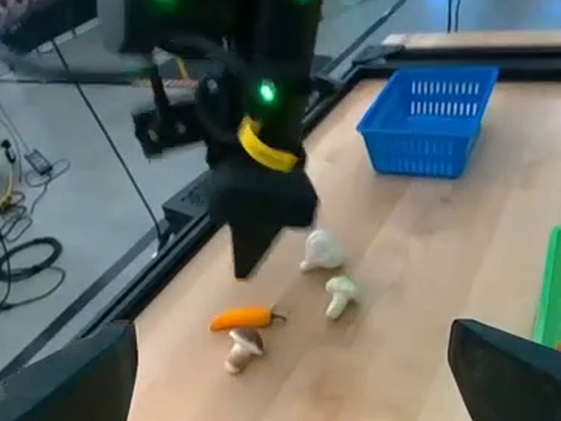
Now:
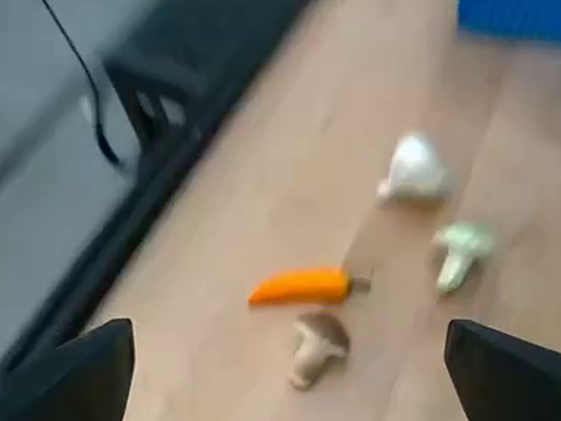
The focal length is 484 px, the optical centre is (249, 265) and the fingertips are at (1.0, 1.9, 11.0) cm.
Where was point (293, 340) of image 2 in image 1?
[230, 345]
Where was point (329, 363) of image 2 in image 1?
[252, 358]
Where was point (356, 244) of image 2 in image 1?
[283, 297]
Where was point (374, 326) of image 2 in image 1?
[284, 340]
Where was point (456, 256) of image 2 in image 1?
[335, 296]
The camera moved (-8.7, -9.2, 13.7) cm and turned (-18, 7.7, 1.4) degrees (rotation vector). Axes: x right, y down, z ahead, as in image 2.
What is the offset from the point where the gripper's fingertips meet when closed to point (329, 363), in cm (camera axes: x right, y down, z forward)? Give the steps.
Same point in image 1: (252, 358)
Lens distortion: small
With the camera's turn undone = (252, 358) rotated by (18, -7.7, -1.4) degrees = (187, 205)
Parallax in y = 205 - 363 = -158 px
Pixels from centre = 205 - 265 = -60 px
Depth = (focal length * move down - pixels from centre * move ahead) / parallax = (484 * (-9.2) - (-60) * 13.7) / (-158) = (-4452.8 - (-822)) / (-158) = -3630.8 / (-158) = 23.0 cm
Right of the camera = (x - centre x) * depth / focal length = (329 - 249) * 23.0 / 484 = 3.8 cm
Down from the camera = (y - centre y) * depth / focal length = (363 - 265) * 23.0 / 484 = 4.7 cm
Offset = (right, down, depth) - fingertips = (3.8, 4.7, 23.0) - (1.0, 1.9, 11.0) = (2.8, 2.8, 12.0) cm
Is that point where the fingertips would close? no
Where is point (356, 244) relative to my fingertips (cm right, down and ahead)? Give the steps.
Same point in image 1: (283, 297)
Lens distortion: small
With the camera's turn undone = (283, 297) rotated by (18, -7.7, -1.4) degrees = (216, 142)
Parallax in x = 216 - 356 = -140 px
Pixels from centre = 216 - 249 = -33 px
Depth = (focal length * move right - pixels from centre * move ahead) / parallax = (484 * (-8.7) - (-33) * 13.7) / (-140) = (-4210.8 - (-452.1)) / (-140) = -3758.7 / (-140) = 26.8 cm
Right of the camera = (x - centre x) * depth / focal length = (356 - 249) * 26.8 / 484 = 5.9 cm
Down from the camera = (y - centre y) * depth / focal length = (244 - 265) * 26.8 / 484 = -1.2 cm
Offset = (right, down, depth) - fingertips = (5.9, -1.2, 26.8) - (1.0, 1.9, 11.0) = (4.9, -3.1, 15.8) cm
Is that point where the fingertips would close? no
